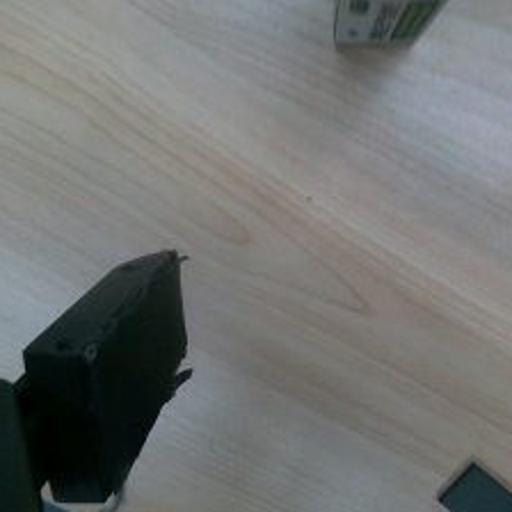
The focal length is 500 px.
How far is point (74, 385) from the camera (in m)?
0.063
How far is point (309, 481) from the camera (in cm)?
18.6
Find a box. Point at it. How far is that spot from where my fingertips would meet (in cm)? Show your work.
Where the fingertips would meet: pixel (369, 280), depth ≈ 11.2 cm
Box: pixel (394, 8), depth ≈ 13.1 cm
Ahead = object depth − fingertip depth = 13.1 − 11.2 = 1.9 cm
Right of the fingertips ≈ 0.8 cm
Down from the fingertips ≈ -7.1 cm
Distance = √(ahead² + right² + down²) = √(1.9² + 0.8² + (-7.1)²) = 7.4 cm
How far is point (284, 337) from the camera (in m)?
0.177
